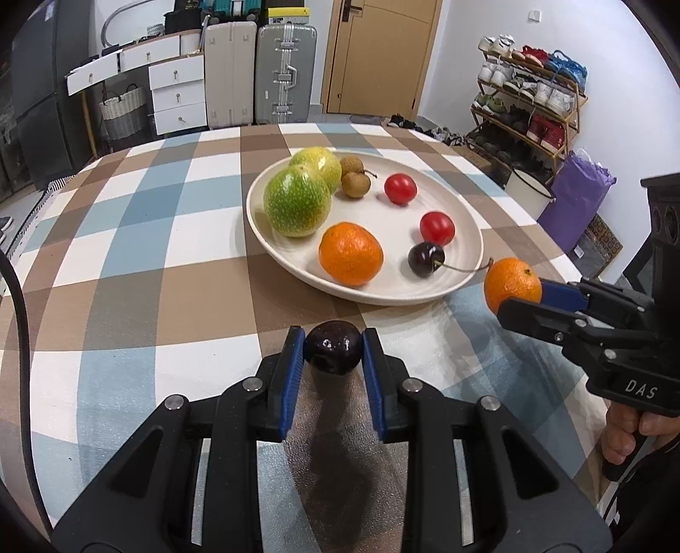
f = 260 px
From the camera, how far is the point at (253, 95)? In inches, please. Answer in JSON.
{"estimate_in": 49.4}
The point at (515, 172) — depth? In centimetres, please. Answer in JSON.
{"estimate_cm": 90.4}
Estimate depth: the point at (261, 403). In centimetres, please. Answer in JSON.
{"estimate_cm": 7.3}
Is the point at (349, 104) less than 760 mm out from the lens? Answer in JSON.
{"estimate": false}
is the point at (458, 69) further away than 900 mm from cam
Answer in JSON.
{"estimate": true}
